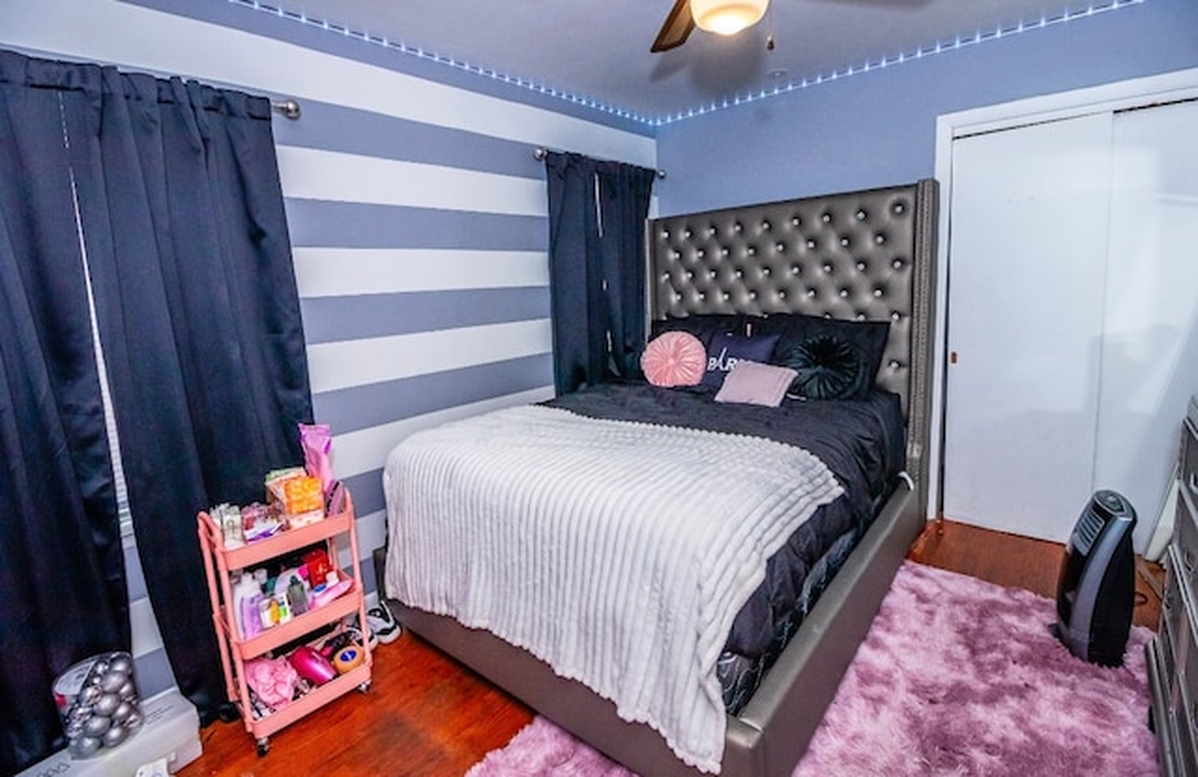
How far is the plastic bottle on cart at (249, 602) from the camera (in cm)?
174.4
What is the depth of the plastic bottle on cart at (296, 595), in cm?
185.4
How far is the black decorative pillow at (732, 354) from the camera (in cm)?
291.2
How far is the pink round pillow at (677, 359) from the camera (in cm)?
302.1
